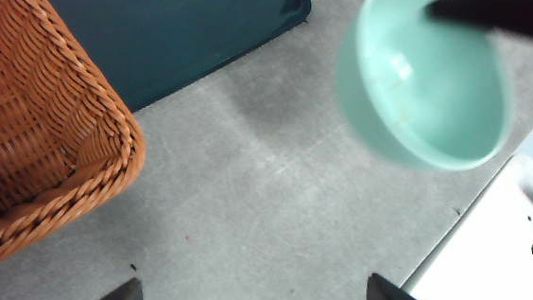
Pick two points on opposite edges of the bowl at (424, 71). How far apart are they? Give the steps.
Actual span ~ 11.6 cm
Opposite edges: (362, 5), (482, 163)
Apparent span = sqrt((482 - 362)**2 + (163 - 5)**2) = 198 px
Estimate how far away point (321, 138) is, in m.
0.40
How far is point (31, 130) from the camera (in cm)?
29.5
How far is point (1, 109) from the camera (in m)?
0.29
